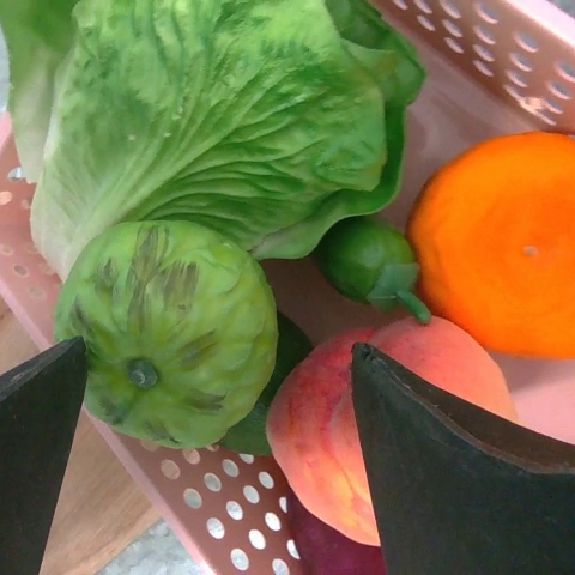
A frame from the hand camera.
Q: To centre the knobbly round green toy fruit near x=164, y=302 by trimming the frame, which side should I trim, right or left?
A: right
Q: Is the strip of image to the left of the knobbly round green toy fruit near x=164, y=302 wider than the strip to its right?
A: no
